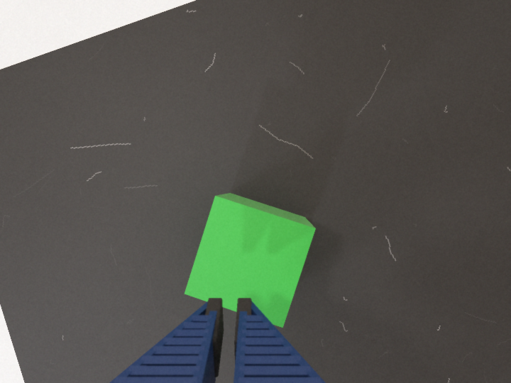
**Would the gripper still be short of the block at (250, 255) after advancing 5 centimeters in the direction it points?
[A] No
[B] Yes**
A

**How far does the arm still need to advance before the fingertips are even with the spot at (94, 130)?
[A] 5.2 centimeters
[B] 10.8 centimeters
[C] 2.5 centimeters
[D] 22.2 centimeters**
B

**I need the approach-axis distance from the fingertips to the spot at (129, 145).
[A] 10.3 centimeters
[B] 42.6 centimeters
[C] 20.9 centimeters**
A

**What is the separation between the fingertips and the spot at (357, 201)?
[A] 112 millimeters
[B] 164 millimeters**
A

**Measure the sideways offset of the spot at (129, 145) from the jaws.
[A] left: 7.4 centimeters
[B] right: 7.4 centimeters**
A

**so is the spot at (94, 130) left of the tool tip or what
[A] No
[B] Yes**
B

